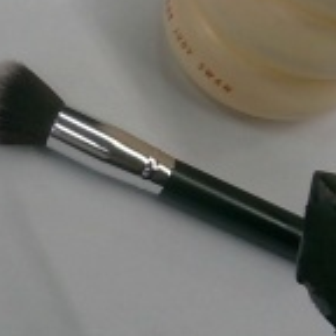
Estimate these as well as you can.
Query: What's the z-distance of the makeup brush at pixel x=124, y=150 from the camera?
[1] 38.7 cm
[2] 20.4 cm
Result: [2]
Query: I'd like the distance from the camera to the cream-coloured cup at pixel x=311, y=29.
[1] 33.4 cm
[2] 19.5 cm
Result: [2]
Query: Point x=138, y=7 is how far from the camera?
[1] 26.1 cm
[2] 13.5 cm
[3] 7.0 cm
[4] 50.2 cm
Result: [1]
